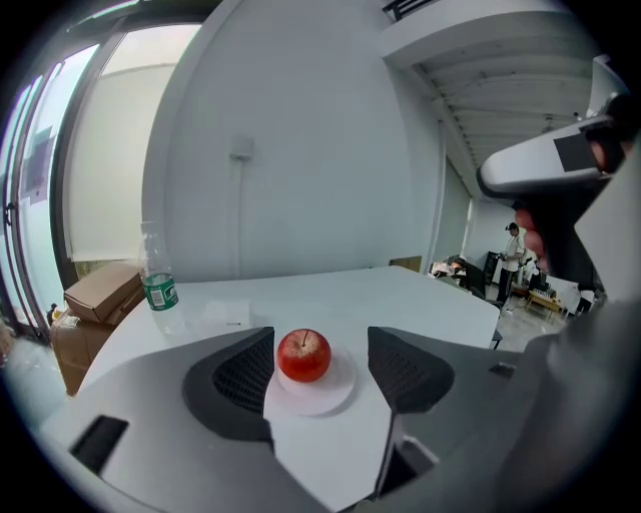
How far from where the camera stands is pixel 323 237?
2.489ft

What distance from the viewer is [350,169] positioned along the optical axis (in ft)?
2.41

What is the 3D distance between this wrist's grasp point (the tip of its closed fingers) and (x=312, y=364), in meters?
0.11

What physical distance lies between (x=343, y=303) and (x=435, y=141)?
202.2cm

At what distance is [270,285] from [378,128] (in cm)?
108.1

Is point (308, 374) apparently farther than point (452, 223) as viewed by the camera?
No

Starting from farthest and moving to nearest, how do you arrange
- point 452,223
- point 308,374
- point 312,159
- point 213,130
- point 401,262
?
point 452,223 → point 401,262 → point 312,159 → point 213,130 → point 308,374

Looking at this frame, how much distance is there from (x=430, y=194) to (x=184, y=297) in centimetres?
199.1

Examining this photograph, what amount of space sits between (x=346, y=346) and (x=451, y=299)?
501mm

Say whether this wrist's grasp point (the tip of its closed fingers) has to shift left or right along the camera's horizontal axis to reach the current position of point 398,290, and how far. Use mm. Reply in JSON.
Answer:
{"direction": "right", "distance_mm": 289}

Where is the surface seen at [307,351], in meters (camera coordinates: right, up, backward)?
(-0.019, -0.125, -0.177)

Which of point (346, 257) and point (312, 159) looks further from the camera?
point (346, 257)

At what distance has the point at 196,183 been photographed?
16.50 inches

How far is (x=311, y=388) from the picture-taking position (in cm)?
17.3

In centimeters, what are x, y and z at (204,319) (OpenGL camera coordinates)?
(-22.0, -12.0, -22.7)

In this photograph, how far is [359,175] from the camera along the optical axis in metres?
0.78

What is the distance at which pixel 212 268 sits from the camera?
1.731 ft

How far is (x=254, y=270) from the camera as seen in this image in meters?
0.62

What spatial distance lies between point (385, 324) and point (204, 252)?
2.165 feet

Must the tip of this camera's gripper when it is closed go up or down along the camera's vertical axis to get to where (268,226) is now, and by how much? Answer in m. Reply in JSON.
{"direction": "up", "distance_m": 0.172}

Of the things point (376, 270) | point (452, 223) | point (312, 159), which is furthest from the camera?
point (452, 223)

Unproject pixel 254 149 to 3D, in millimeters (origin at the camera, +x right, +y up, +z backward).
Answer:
(-264, 411, -489)

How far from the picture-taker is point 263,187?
55.2 centimetres

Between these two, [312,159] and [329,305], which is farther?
[312,159]

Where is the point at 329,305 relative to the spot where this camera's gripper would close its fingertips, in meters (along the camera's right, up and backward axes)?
(0.010, -0.092, -0.316)

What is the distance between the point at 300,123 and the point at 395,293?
0.81 meters

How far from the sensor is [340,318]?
14.49 inches
